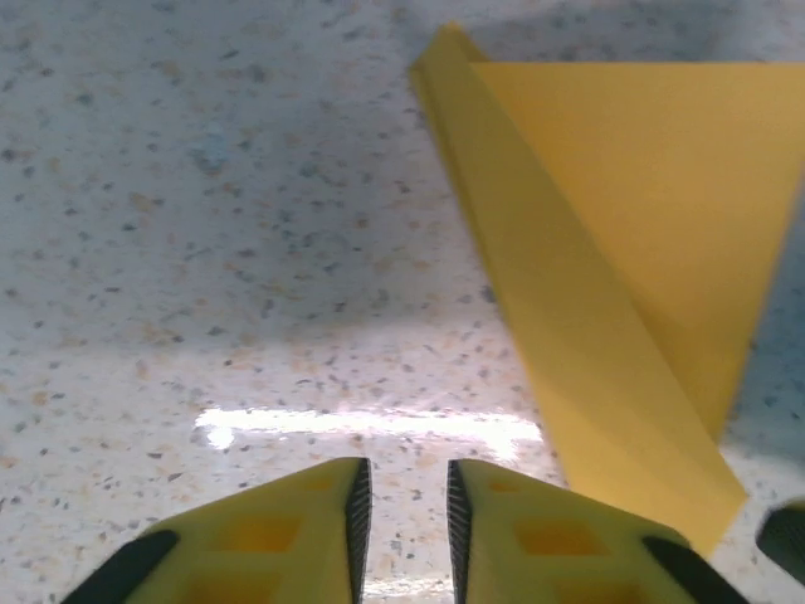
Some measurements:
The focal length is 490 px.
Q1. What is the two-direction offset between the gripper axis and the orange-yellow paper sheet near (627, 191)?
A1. Right 5.4 cm, up 4.2 cm.

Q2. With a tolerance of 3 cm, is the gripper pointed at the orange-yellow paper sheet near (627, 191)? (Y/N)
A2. N

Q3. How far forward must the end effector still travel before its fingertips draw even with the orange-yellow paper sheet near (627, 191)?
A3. Approx. 5.4 cm.

